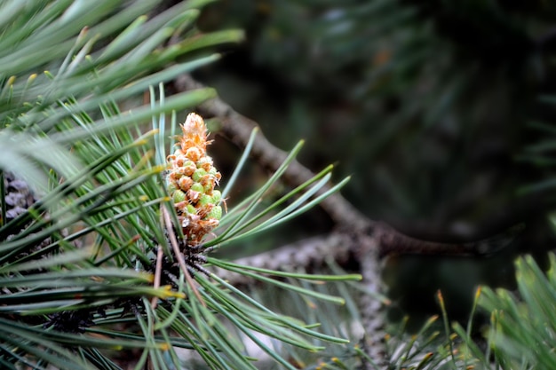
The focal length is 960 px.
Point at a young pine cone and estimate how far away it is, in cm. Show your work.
Location: (194, 182)
Edge pixels: (189, 114), (198, 242)
Size in pixels = √((198 − 189)² + (242 − 114)²) = 128 px
Real size ≈ 3.4 cm
Distance from the camera = focal length × real size / size in pixels = 960 × 3.4 / 128 = 25.5 cm
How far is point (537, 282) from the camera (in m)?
0.267
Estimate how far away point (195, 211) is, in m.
0.252
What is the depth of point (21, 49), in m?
0.228
